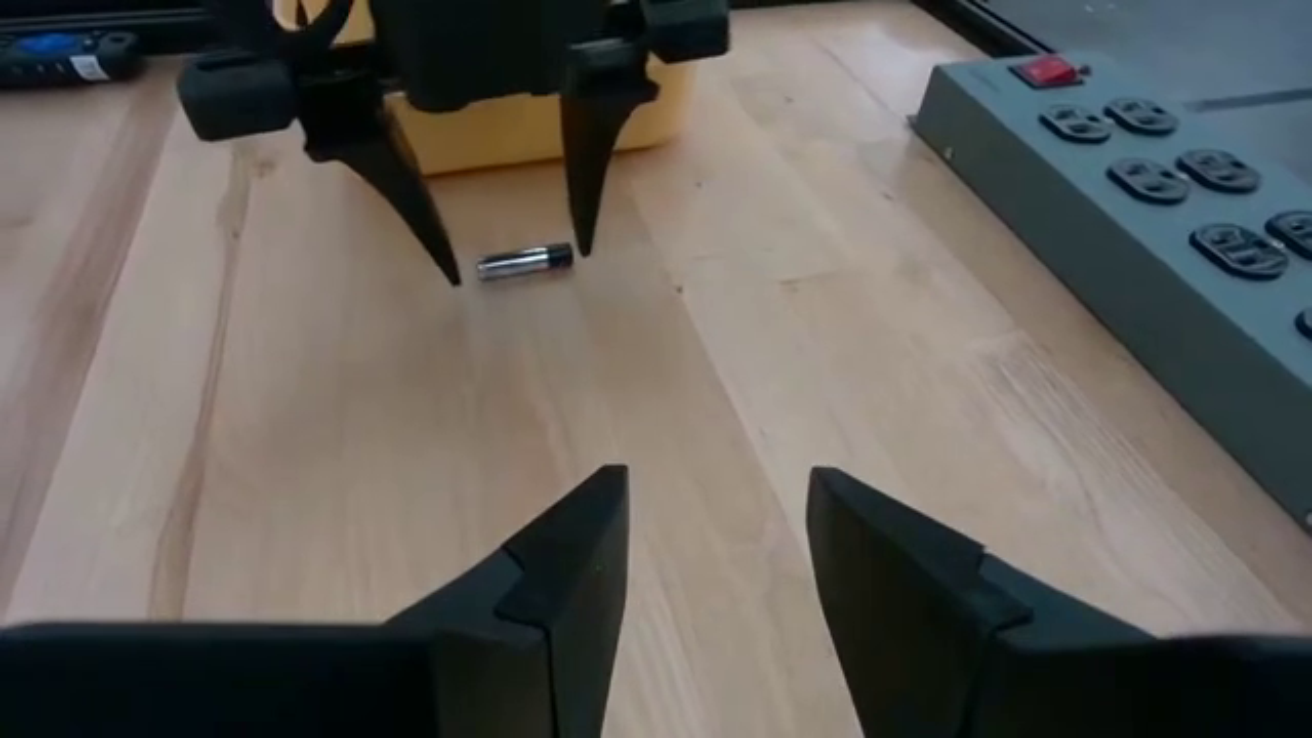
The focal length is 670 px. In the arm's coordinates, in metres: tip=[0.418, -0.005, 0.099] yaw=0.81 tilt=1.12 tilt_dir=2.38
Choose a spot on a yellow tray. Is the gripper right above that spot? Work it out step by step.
Yellow tray: pixel (503, 132)
Where the gripper would land: (702, 697)
Error right in the image ≈ -0.089 m
Error up in the image ≈ 0.250 m
Image right, in the arm's axes = (cos(yaw), sin(yaw)) = (cos(0.81), sin(0.81)) = (0.689, 0.724)
Image up, in the arm's axes = (-sin(yaw), cos(yaw)) = (-0.724, 0.689)
Move = error right × image right + error up × image up = -0.089 × (0.689, 0.724) + 0.250 × (-0.724, 0.689) = (-0.242, 0.108) m
New position = tip + move = (0.418, -0.005) + (-0.242, 0.108) = (0.176, 0.103) m
Distance to move = √((-0.242)² + 0.108²) = 0.265 m
Lined up (within 0.02 m)? 0.265 ≥ 0.02, so no
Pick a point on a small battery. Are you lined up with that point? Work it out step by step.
Small battery: pixel (544, 257)
Where the gripper would land: (702, 697)
Error right in the image ≈ -0.063 m
Error up in the image ≈ 0.183 m
Image right, in the arm's axes = (cos(yaw), sin(yaw)) = (cos(0.81), sin(0.81)) = (0.689, 0.724)
Image up, in the arm's axes = (-sin(yaw), cos(yaw)) = (-0.724, 0.689)
Move = error right × image right + error up × image up = -0.063 × (0.689, 0.724) + 0.183 × (-0.724, 0.689) = (-0.176, 0.080) m
New position = tip + move = (0.418, -0.005) + (-0.176, 0.080) = (0.242, 0.075) m
Distance to move = √((-0.176)² + 0.080²) = 0.193 m
Lined up (within 0.02 m)? 0.193 ≥ 0.02, so no
